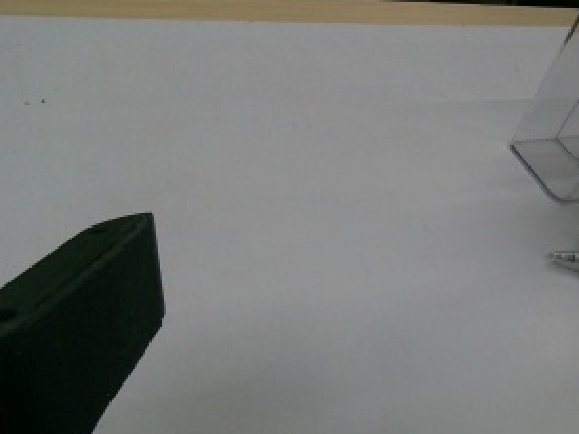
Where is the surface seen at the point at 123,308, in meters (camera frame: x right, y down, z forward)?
(-0.028, 0.016, 0.082)

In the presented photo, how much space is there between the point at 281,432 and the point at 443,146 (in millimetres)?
203

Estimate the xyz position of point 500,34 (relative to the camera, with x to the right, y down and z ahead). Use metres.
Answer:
(0.200, -0.174, 0.414)

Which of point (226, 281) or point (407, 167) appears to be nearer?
point (226, 281)

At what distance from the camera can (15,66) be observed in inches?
11.83

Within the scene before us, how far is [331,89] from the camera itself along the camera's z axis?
12.57 inches

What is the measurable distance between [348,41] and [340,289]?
24.2 cm

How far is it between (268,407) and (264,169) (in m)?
0.131

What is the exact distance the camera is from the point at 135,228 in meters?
0.088

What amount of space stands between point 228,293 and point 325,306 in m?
0.042

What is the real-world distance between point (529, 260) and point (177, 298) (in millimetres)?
175

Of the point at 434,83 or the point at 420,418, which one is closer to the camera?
the point at 420,418

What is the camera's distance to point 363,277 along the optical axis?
21.2cm

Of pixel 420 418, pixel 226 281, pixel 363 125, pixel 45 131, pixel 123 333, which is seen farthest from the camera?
pixel 363 125

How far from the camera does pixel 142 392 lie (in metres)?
0.169

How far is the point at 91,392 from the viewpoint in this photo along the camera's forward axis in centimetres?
7.5

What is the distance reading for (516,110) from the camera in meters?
0.327

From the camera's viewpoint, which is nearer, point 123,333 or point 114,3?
point 123,333

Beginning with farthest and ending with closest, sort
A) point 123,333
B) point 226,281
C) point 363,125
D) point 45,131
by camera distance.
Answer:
1. point 363,125
2. point 45,131
3. point 226,281
4. point 123,333

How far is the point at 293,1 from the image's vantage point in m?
0.451

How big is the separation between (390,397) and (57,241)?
0.156 m

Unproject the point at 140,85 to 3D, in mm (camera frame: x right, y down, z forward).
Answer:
(-92, -82, 300)

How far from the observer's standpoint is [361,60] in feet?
1.152
